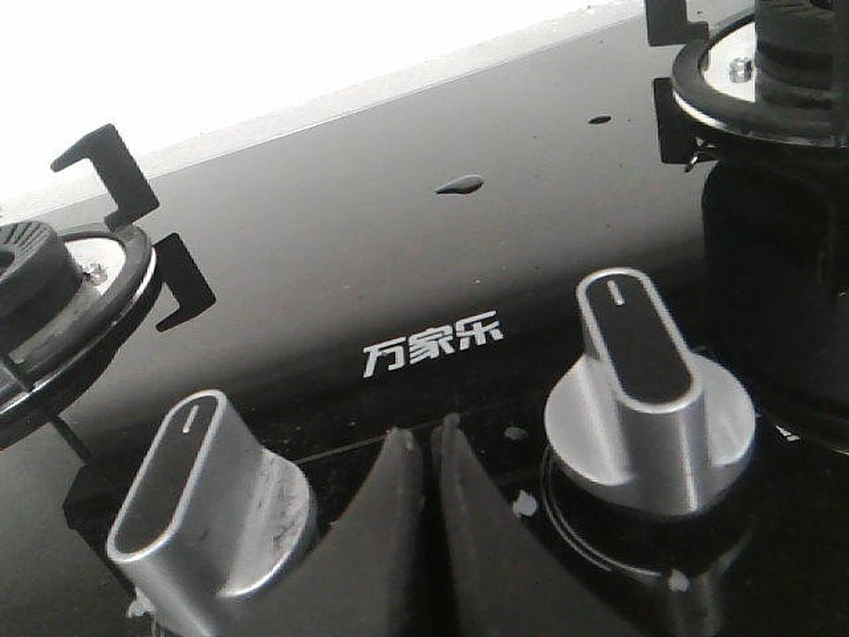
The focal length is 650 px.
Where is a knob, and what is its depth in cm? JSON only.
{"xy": [650, 425], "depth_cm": 10.7}
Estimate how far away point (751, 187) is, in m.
0.222
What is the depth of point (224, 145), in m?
0.473
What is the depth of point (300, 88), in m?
0.516
